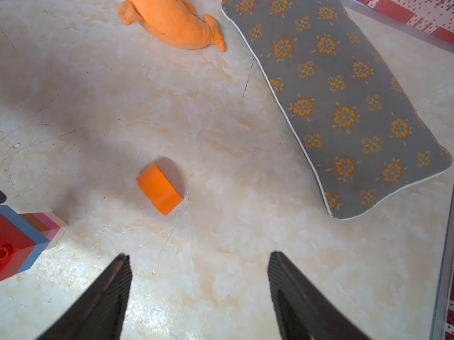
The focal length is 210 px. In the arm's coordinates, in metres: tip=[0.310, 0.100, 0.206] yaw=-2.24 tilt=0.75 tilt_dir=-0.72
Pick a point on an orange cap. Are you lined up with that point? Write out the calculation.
Orange cap: at (157, 189)
Going straight down, the gripper lands at: (191, 237)
Error right in the picture ≈ -0.045 m
Error up in the picture ≈ 0.055 m
Picture right, in the arm's axes = (cos(yaw), sin(yaw)) = (cos(-2.24), sin(-2.24)) = (-0.620, -0.784)
Picture up, in the arm's axes = (-sin(yaw), cos(yaw)) = (0.784, -0.620)
Move = error right × picture right + error up × picture up = -0.045 × (-0.620, -0.784) + 0.055 × (0.784, -0.620) = (0.071, 0.001) m
Target = tip + move = (0.310, 0.100) + (0.071, 0.001) = (0.381, 0.101) m
Length of the move = √(0.071² + 0.001²) = 0.071 m
Lined up (within 0.02 m)? 0.071 ≥ 0.02, so no
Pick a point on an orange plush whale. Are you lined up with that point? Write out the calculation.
Orange plush whale: at (153, 5)
Going straight down, the gripper lands at: (191, 237)
Error right in the picture ≈ -0.060 m
Error up in the picture ≈ 0.293 m
Picture right, in the arm's axes = (cos(yaw), sin(yaw)) = (cos(-2.24), sin(-2.24)) = (-0.620, -0.784)
Picture up, in the arm's axes = (-sin(yaw), cos(yaw)) = (0.784, -0.620)
Move = error right × picture right + error up × picture up = -0.060 × (-0.620, -0.784) + 0.293 × (0.784, -0.620) = (0.267, -0.135) m
Target = tip + move = (0.310, 0.100) + (0.267, -0.135) = (0.577, -0.035) m
Length of the move = √(0.267² + (-0.135)²) = 0.299 m
Lined up (within 0.02 m)? 0.299 ≥ 0.02, so no
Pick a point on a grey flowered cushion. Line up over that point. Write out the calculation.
Grey flowered cushion: at (371, 148)
Going straight down, the gripper lands at: (191, 237)
Error right in the picture ≈ 0.227 m
Error up in the picture ≈ 0.103 m
Picture right, in the arm's axes = (cos(yaw), sin(yaw)) = (cos(-2.24), sin(-2.24)) = (-0.620, -0.784)
Picture up, in the arm's axes = (-sin(yaw), cos(yaw)) = (0.784, -0.620)
Move = error right × picture right + error up × picture up = 0.227 × (-0.620, -0.784) + 0.103 × (0.784, -0.620) = (-0.060, -0.242) m
Target = tip + move = (0.310, 0.100) + (-0.060, -0.242) = (0.250, -0.142) m
Length of the move = √((-0.060)² + (-0.242)²) = 0.249 m
Lined up before the move (within 0.02 m)? 0.249 ≥ 0.02, so no
